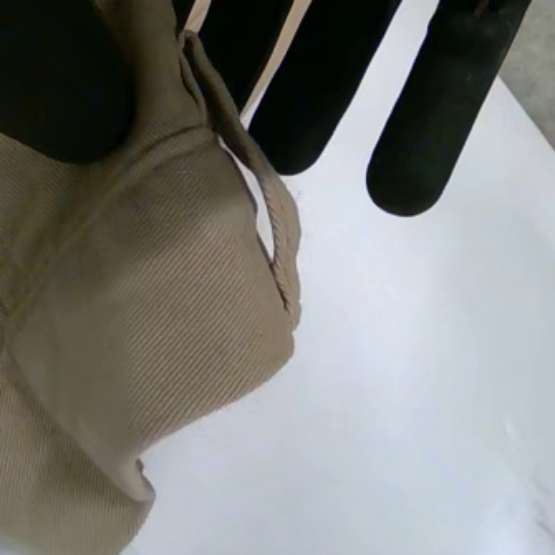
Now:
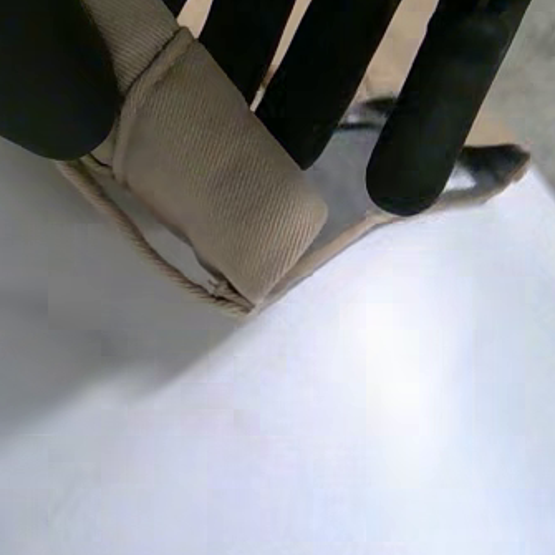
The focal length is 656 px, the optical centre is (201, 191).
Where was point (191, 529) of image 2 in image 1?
[220, 456]
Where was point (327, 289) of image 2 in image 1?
[322, 249]
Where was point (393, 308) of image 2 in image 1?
[380, 260]
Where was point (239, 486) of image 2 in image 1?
[255, 421]
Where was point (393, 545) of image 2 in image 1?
[377, 458]
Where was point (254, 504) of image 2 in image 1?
[267, 434]
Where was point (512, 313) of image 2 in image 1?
[488, 251]
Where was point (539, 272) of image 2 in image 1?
[516, 208]
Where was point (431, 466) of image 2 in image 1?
[410, 392]
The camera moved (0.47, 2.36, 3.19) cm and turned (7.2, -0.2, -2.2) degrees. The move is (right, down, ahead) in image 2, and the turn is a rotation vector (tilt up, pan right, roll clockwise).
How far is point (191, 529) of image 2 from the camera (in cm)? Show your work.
In image 1: (220, 456)
Lens distortion: small
Without the rotation = (220, 456) rotated by (-7.2, 0.2, 2.2) degrees = (211, 558)
Parallax in y = 558 − 529 = 29 px
Pixels from centre = 558 − 191 = 367 px
Depth = (focal length × move down − pixels from centre × move ahead) ÷ parallax = (656 × 2.36 − 367 × 3.19) ÷ 29 = (1548.16 − 1170.73) ÷ 29 = 377.43 ÷ 29 = 13.0 cm
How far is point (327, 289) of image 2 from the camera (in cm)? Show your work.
In image 1: (322, 249)
Lens distortion: small
Without the rotation = (322, 249) rotated by (-7.2, 0.2, 2.2) degrees = (323, 338)
Parallax in y = 338 − 289 = 49 px
Pixels from centre = 338 − 191 = 147 px
Depth = (focal length × move down − pixels from centre × move ahead) ÷ parallax = (656 × 2.36 − 147 × 3.19) ÷ 49 = (1548.16 − 468.93) ÷ 49 = 1079.23 ÷ 49 = 22.0 cm
